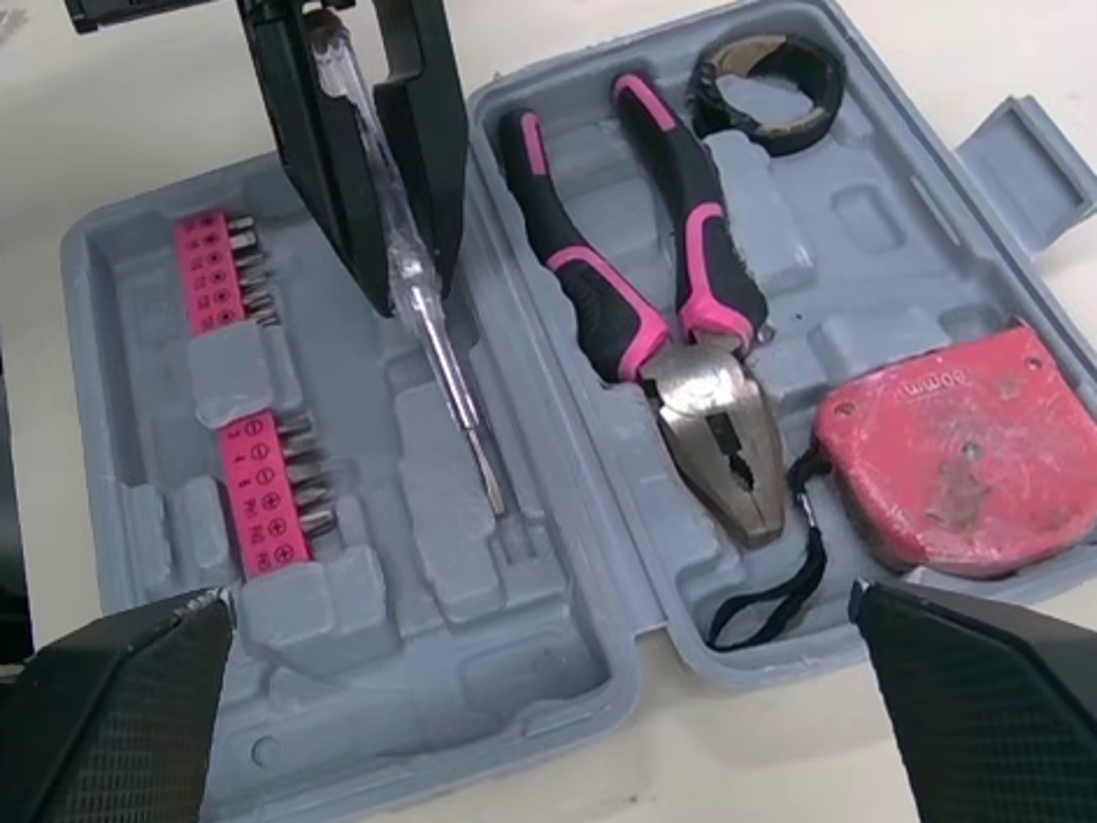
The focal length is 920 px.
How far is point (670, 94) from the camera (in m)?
0.282
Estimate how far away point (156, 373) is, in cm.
26.5
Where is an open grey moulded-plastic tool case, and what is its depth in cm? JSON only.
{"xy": [465, 640], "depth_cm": 21.9}
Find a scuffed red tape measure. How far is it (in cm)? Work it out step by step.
Pixel: (965, 442)
Edges: (853, 508), (1088, 413)
Size in pixels = sqrt((1088 - 853)^2 + (508 - 413)^2) = 253 px
Actual size ≈ 5.7 cm
Depth = focal length * actual size / size in pixels = 920 * 5.7 / 253 = 20.7 cm
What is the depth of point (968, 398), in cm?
21.7
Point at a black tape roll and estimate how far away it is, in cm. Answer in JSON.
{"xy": [768, 82], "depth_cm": 28.2}
